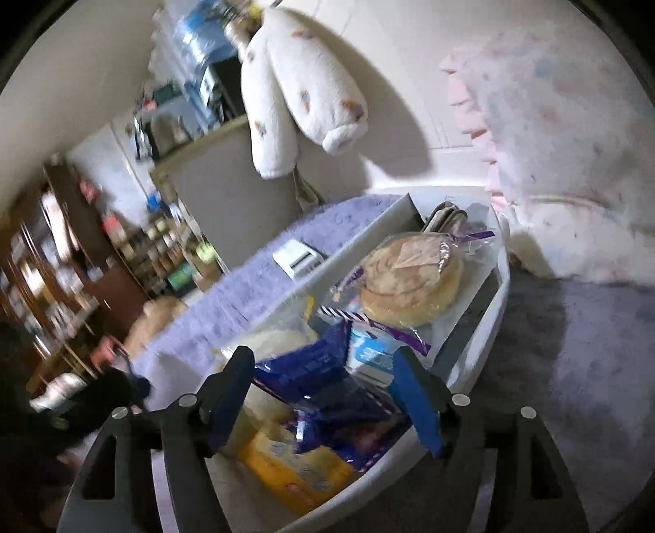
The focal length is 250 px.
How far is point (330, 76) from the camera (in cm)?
32.0
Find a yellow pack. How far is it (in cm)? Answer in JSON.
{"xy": [299, 471], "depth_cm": 15.8}
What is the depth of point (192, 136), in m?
0.547
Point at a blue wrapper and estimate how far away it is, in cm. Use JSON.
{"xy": [311, 368], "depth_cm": 14.9}
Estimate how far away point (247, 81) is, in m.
0.440
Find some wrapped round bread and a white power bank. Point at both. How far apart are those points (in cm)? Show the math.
Wrapped round bread: at (409, 283), depth ≈ 17.0 cm
White power bank: at (297, 256), depth ≈ 48.3 cm
Difference in the image plane ≈ 12.5 cm
Depth difference = 48.3 - 17.0 = 31.3 cm
Distance = √(difference in the image plane² + depth difference²) = √(12.5² + 31.3²) = 33.7 cm
